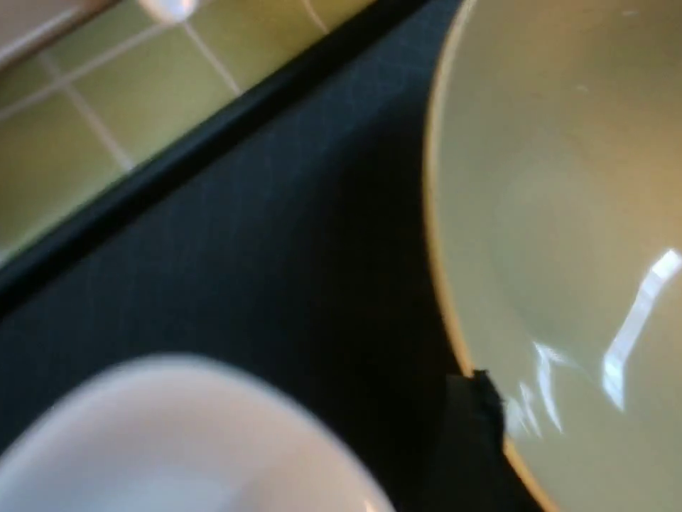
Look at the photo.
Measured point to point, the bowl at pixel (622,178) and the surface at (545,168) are 4.0 cm apart.
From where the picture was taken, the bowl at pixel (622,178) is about 28.5 cm away.
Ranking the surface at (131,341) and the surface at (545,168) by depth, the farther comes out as the surface at (545,168).
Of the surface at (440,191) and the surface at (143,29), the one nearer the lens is the surface at (440,191).
